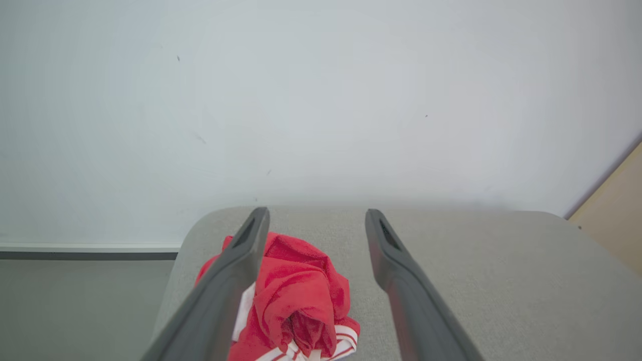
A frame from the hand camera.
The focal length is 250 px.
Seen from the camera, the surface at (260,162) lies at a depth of 556 millimetres.
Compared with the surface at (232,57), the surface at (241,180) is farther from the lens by 155 millimetres.
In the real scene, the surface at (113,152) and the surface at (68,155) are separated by 96 millimetres, point to point.
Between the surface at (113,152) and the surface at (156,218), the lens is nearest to the surface at (113,152).
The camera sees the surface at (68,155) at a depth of 502 millimetres.
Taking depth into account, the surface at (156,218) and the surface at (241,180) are 262 millimetres apart.
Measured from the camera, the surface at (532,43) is 441 millimetres away.
